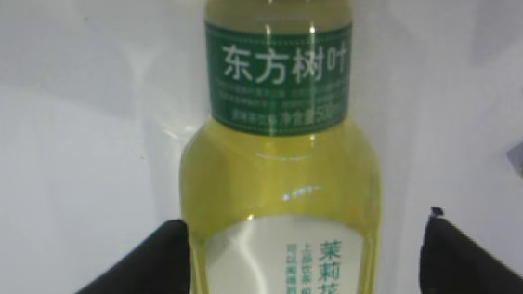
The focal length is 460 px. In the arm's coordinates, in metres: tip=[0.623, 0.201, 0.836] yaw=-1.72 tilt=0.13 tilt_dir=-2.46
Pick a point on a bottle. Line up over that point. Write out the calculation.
Bottle: pixel (280, 175)
Spot straight below the gripper: (305, 245)
Offset right in the picture ~ -0.007 m
Offset up in the picture ~ 0.018 m
Picture right, in the arm's axes = (cos(yaw), sin(yaw)) = (cos(-1.72), sin(-1.72)) = (-0.149, -0.989)
Picture up, in the arm's axes = (-sin(yaw), cos(yaw)) = (0.989, -0.149)
Move = offset right * picture right + offset up * picture up = -0.007 * (-0.149, -0.989) + 0.018 * (0.989, -0.149) = (0.019, 0.004) m
New position = tip + move = (0.623, 0.201) + (0.019, 0.004) = (0.642, 0.205) m
Length of the move = sqrt(0.019**2 + 0.004**2) = 0.019 m
Lined up before the move (within 0.02 m)? 0.019 < 0.02, so yes
